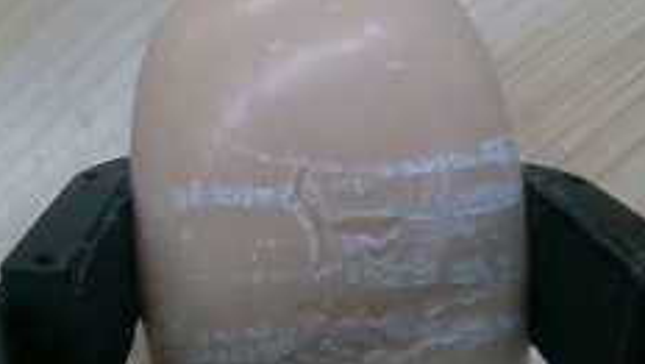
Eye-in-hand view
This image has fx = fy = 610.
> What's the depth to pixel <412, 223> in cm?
I'd say 7.1 centimetres.
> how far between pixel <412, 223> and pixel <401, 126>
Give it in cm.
Best guess: 1.1 centimetres.
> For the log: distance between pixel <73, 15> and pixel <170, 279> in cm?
~8.5 centimetres
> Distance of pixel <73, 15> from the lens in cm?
It's about 13.0 centimetres away.
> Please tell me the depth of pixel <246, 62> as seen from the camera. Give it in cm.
Somewhere near 7.0 centimetres.
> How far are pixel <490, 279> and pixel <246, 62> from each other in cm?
Around 3.9 centimetres.
